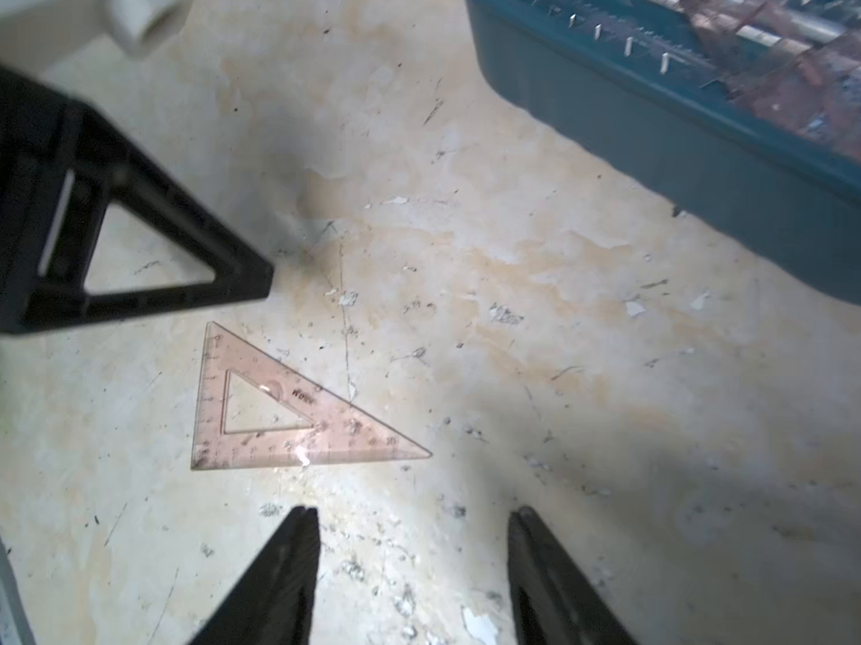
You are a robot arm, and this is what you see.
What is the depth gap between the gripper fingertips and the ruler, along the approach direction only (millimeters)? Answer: Still 72 mm.
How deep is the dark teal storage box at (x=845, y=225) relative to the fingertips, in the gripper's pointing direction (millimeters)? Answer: 53 mm in the pointing direction.
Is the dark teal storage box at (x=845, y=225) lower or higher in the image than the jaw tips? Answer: In the image, the dark teal storage box at (x=845, y=225) appears higher than the jaw tips.
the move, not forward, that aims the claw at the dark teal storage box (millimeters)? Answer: The offset is 132 mm to the right and 56 mm up.
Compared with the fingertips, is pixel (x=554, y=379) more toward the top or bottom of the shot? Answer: Pixel (x=554, y=379) is closer to the top edge than the fingertips.
